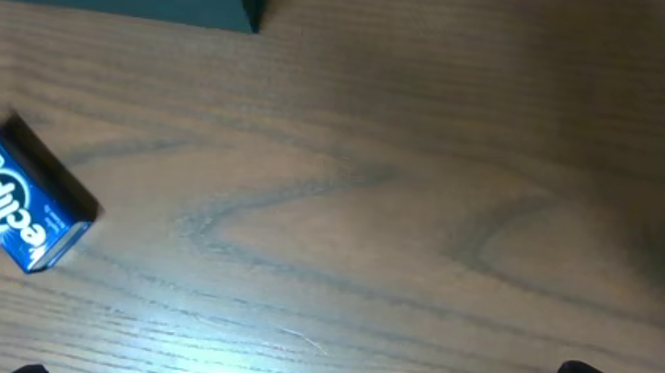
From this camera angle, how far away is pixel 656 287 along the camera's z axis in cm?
26.2

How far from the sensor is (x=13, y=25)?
275 millimetres

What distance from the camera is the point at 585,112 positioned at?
0.890 ft

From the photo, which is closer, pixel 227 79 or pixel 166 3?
pixel 166 3

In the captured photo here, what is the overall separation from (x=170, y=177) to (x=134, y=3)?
0.089m

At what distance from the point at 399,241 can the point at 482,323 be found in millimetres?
59

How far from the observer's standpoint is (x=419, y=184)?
0.267 m

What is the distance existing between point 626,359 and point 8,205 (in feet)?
1.036

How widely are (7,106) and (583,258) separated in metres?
0.315

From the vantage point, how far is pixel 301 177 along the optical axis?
0.876 ft

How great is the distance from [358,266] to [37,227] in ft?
0.529

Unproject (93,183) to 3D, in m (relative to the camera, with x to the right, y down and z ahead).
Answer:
(-0.128, -0.002, 0.266)

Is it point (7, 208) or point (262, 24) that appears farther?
point (262, 24)

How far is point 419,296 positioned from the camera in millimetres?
261

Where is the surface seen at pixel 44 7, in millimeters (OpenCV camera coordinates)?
(-159, -99, 276)

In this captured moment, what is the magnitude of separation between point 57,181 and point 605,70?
0.293 m

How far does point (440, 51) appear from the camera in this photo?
0.275 meters

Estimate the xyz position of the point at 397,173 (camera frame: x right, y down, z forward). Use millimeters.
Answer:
(33, -6, 268)

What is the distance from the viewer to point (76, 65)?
0.895ft

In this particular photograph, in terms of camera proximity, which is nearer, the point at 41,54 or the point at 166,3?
the point at 166,3

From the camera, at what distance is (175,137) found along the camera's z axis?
0.269m
